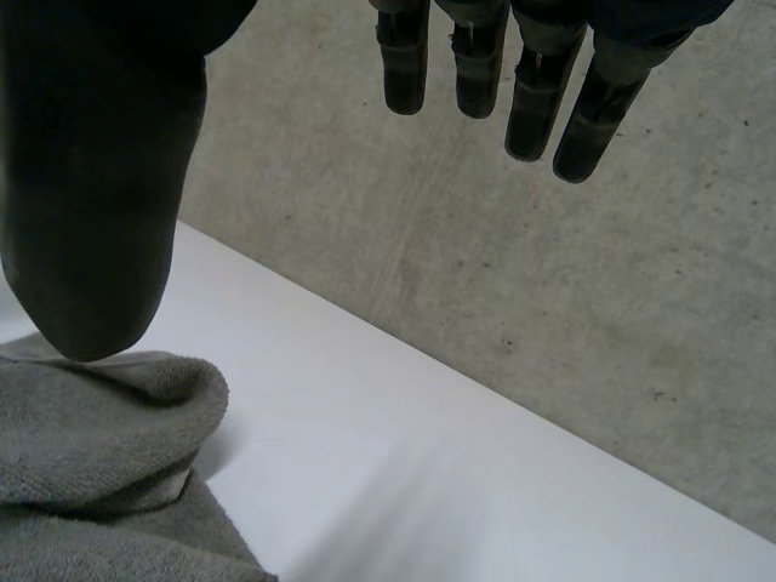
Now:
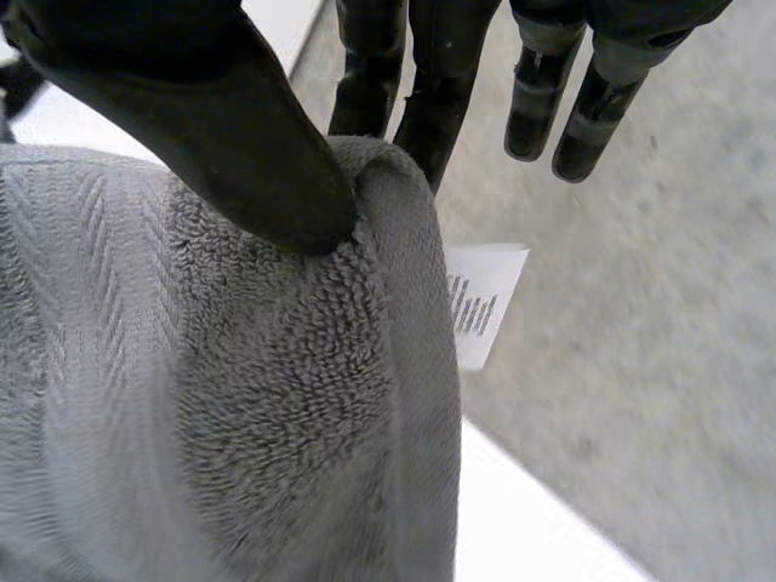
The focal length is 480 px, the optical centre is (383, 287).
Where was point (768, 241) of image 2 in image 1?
[623, 152]
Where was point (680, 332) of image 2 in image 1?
[567, 237]
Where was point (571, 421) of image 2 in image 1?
[492, 325]
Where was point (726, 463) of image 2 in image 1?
[611, 334]
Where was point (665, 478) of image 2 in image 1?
[569, 355]
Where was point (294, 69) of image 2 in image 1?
hidden
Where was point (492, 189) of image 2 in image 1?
[394, 133]
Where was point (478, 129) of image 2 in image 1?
[371, 75]
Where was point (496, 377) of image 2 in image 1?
[425, 301]
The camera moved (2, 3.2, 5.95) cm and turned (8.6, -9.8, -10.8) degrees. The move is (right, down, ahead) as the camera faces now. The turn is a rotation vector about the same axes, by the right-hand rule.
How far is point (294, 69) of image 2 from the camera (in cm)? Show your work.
Match in image 1: hidden, so can't triangulate
Estimated depth ≈ 92.7 cm
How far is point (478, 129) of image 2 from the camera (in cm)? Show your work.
Match in image 1: (371, 75)
Lens distortion: small
Without the rotation = (371, 75) rotated by (-8.6, 9.8, 10.8) degrees = (484, 162)
Disparity in y = 162 − 129 = 33 px
Pixels from centre = 162 − 287 = -125 px
Depth = (focal length × move down − pixels from centre × move ahead) / disparity = (480 × 3.2 − (-125) × 5.95) / 33 = (1536 − (-743.75)) / 33 = 2279.75 / 33 = 69.1 cm
